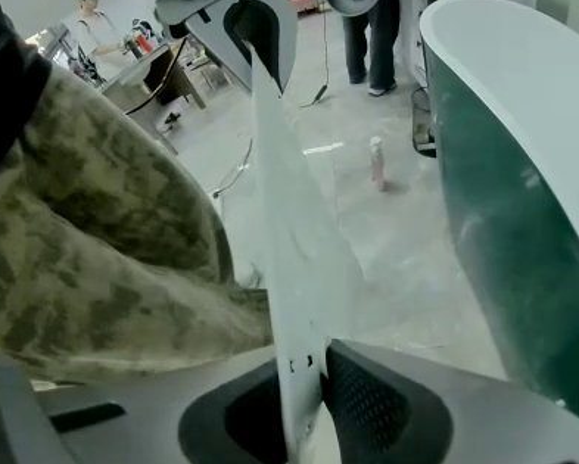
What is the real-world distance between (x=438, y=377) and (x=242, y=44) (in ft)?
0.864

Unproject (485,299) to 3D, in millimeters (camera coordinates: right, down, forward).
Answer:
(626, 222, 542)

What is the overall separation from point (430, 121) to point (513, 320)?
3.056 feet

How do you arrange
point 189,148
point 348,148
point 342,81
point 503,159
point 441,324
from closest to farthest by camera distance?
point 503,159
point 441,324
point 348,148
point 342,81
point 189,148

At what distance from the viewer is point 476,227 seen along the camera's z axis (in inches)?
18.64

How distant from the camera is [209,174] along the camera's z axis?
142.2 centimetres

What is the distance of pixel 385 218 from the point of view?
0.871 meters

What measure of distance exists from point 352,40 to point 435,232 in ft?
4.333

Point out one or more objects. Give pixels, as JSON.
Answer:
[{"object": "mat", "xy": [289, 249]}]

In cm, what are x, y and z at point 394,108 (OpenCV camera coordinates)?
(62.1, -76.7, 117.2)

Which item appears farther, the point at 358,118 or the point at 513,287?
the point at 358,118

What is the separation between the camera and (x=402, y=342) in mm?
640

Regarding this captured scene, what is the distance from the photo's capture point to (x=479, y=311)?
0.581 metres

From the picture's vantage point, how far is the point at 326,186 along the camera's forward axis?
3.449 ft

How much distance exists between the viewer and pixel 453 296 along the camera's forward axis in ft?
2.104

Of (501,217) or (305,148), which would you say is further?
(305,148)

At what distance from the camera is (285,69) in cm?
18.0

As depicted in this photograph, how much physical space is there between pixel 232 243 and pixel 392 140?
3.223 feet
